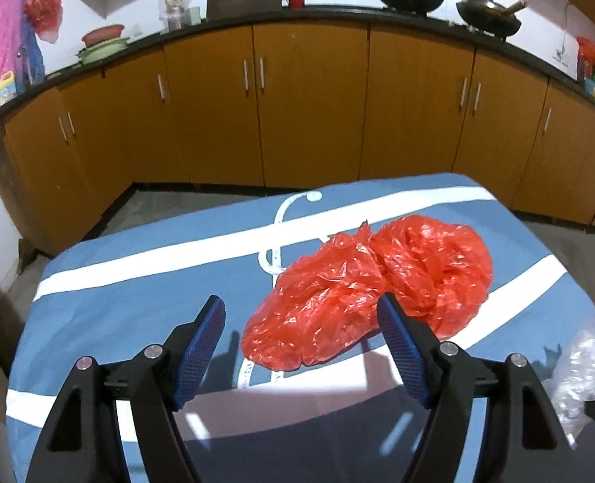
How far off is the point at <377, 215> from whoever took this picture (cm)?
About 23.3 centimeters.

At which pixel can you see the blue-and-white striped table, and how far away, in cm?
<133, 289>, 18.0 centimeters

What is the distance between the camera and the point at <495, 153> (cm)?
About 76.4 centimeters.

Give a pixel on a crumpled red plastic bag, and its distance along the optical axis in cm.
<370, 289>, 13.2 centimeters

